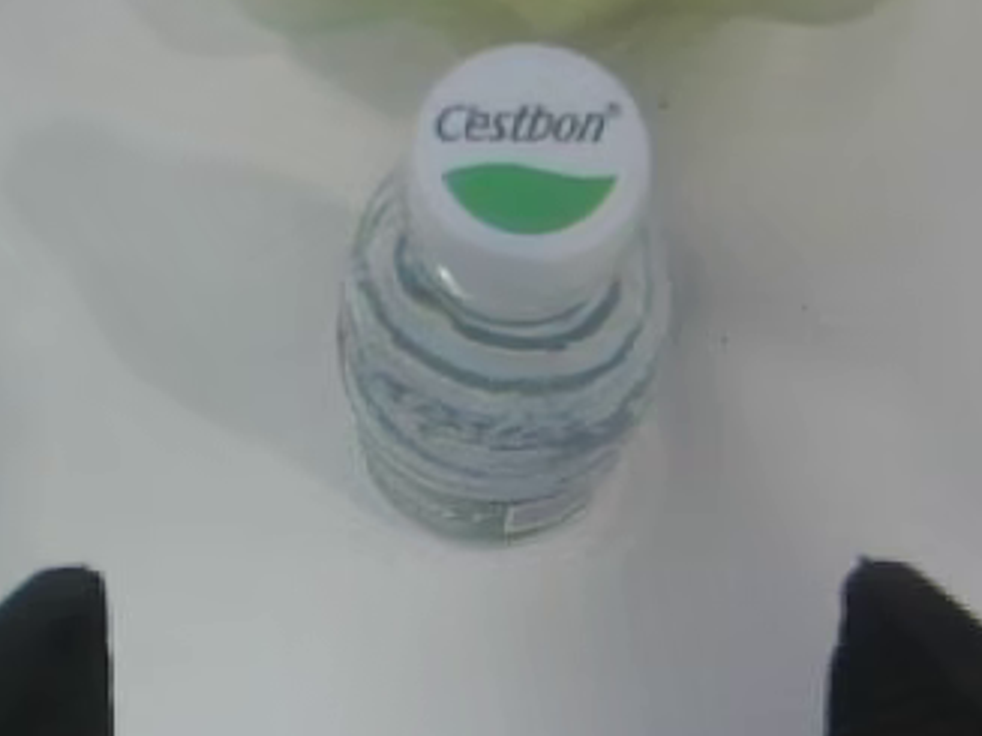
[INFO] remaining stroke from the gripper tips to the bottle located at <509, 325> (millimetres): 86
